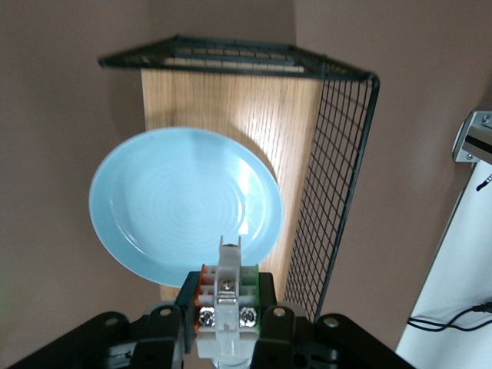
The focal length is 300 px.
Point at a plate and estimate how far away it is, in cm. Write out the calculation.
Pixel: (173, 190)
Edges: (95, 229), (273, 177)
Size in the image = √((273 - 95)² + (229 - 177)²) = 185 px
True size ≈ 18.2 cm
Distance from the camera = focal length × true size / size in the image = 300 × 18.2 / 185 = 29.5 cm
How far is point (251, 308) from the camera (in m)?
0.133
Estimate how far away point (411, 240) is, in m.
0.546
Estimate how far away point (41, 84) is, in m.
0.389
